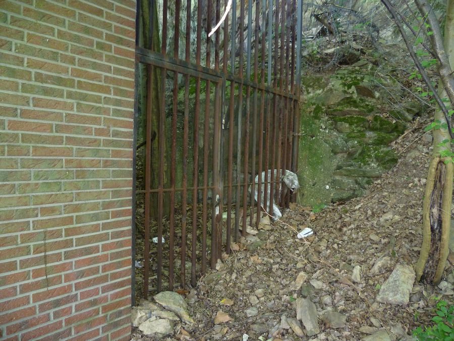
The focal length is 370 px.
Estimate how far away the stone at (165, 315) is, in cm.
248.3
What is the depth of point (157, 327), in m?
2.338
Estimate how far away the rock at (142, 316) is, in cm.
247.0
